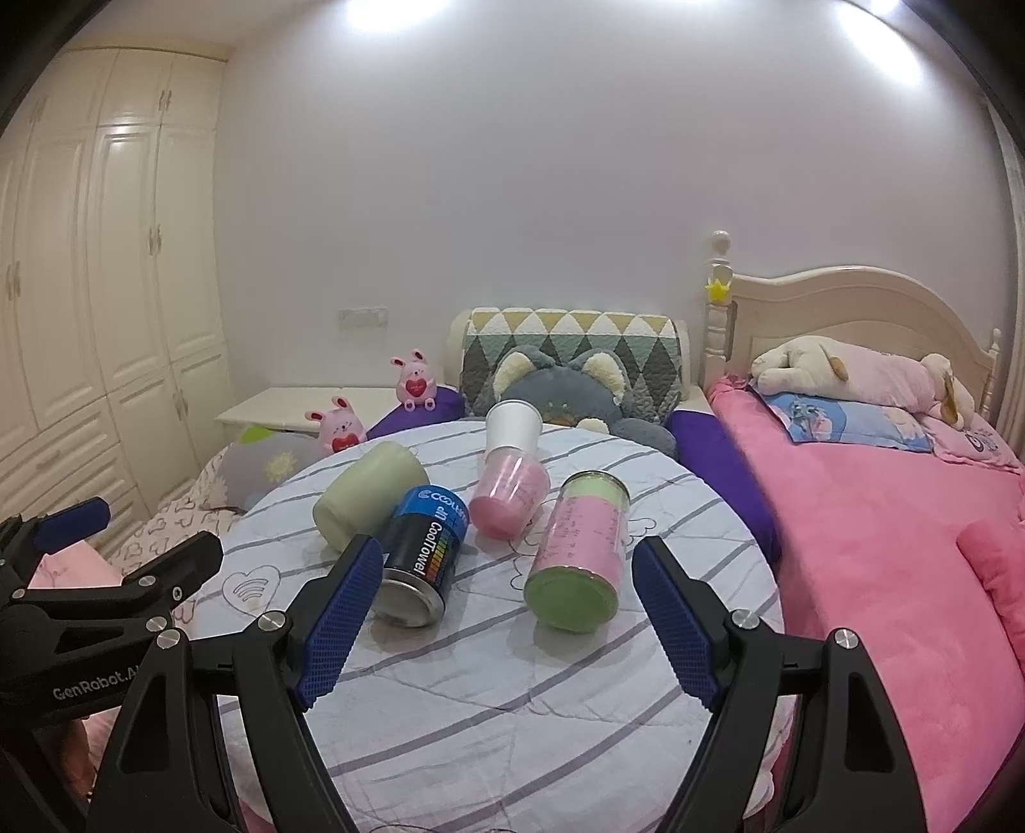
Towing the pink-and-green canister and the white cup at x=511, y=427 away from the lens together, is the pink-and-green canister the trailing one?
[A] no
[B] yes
B
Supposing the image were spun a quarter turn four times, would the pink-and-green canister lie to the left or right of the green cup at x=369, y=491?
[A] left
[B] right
B
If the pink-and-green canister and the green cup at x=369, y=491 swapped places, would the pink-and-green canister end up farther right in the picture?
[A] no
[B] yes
A
